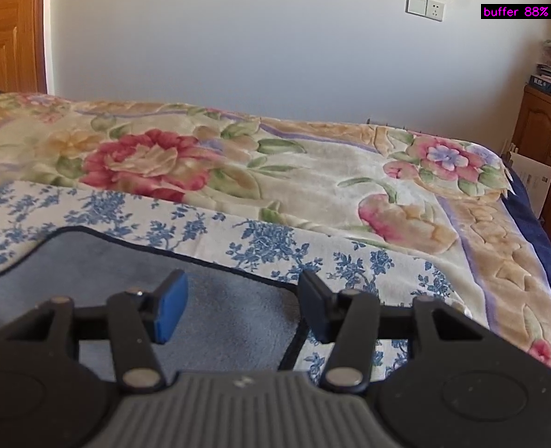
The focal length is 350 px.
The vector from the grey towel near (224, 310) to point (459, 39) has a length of 149 cm.
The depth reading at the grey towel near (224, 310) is 29 cm.
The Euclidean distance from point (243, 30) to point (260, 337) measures 140 cm.
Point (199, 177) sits 55 cm from the camera.
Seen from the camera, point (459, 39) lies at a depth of 117 cm.
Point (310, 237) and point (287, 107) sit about 120 cm from each other.
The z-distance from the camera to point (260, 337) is 27 cm.
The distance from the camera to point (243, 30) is 132 cm.
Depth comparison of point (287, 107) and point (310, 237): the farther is point (287, 107).
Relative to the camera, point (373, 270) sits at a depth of 38 cm.
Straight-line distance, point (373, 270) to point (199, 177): 32 cm.
